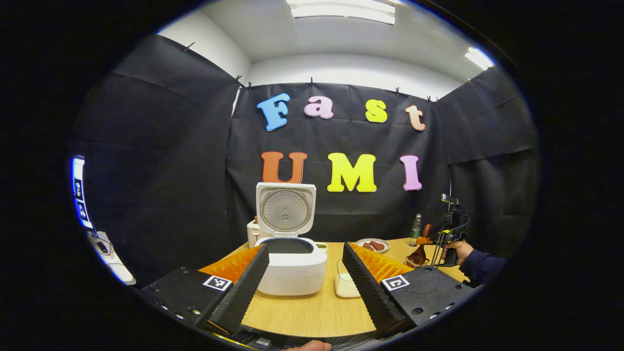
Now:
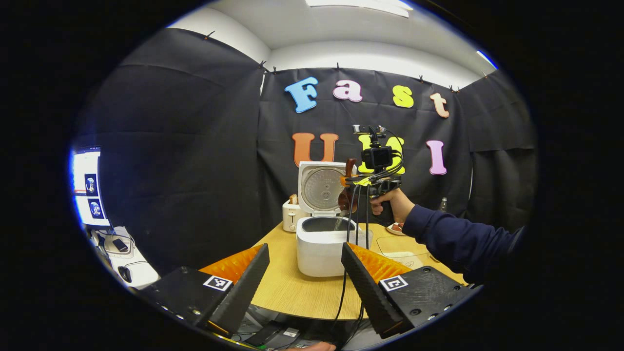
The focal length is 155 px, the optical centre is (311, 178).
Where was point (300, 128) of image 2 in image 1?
[269, 147]
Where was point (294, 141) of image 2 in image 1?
[263, 159]
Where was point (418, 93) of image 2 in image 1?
[392, 106]
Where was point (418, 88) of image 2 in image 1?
[393, 101]
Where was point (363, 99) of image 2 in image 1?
[334, 115]
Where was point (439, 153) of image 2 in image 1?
[414, 168]
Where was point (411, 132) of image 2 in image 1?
[383, 148]
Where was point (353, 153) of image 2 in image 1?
[322, 172]
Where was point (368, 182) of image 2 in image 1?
moved
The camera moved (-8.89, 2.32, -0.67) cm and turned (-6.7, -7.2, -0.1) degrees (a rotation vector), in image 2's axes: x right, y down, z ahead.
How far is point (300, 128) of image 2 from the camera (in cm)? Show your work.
In image 1: (269, 147)
Lens distortion: too large to triangulate
Depth by eye ≈ 108.0 cm
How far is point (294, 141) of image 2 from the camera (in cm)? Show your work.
In image 1: (263, 159)
Lens distortion: too large to triangulate
Depth by eye ≈ 108.3 cm
